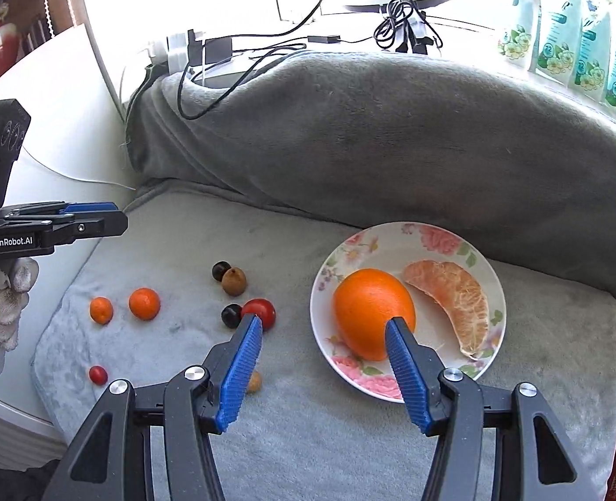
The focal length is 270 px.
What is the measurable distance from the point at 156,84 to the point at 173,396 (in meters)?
0.41

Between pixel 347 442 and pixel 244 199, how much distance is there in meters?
0.33

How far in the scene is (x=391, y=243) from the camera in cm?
26.9

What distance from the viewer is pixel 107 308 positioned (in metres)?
0.29

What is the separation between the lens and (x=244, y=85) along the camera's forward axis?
0.703ft

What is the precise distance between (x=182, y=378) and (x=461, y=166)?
9.52 inches

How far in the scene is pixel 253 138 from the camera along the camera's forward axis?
0.26m

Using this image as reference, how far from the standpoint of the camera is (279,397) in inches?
8.34

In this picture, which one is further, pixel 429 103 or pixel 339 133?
pixel 339 133

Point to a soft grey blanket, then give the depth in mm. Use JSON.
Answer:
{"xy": [320, 458], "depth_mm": 171}

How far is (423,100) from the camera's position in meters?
0.17

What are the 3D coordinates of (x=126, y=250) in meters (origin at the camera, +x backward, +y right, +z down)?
(-0.371, -0.295, 0.000)

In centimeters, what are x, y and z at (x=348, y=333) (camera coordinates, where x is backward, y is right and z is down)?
(-19.4, 3.0, 6.2)

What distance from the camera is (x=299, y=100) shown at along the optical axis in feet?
0.69

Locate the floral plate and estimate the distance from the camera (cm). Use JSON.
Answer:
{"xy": [412, 236], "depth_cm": 26.6}

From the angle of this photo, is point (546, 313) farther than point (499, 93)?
Yes

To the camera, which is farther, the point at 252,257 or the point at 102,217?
the point at 252,257

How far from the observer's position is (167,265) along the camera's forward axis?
0.34 m

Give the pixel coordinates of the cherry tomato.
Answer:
(261, 311)

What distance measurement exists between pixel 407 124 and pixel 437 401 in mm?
199
